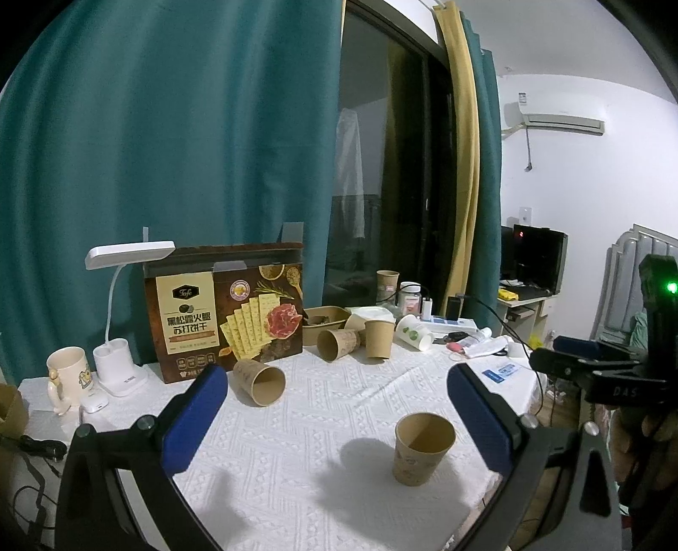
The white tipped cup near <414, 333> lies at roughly 62.4 cm from the camera.
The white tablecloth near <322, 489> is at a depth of 24.3 cm.
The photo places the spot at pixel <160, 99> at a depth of 36.1 cm.
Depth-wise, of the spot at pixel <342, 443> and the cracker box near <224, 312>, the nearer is the spot at pixel <342, 443>.
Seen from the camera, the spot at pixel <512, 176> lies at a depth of 180.0 cm.
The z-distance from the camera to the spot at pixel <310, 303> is 73.1 cm.
